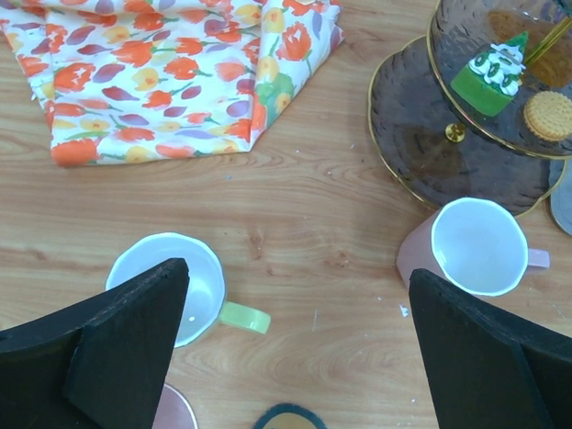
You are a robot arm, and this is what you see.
Measure longest side of the green cake. (Unit: mm)
71
From the camera, how far is the yellow-green mug in mm?
290
Not the length, the width: how wide is the green cake in mm?
42
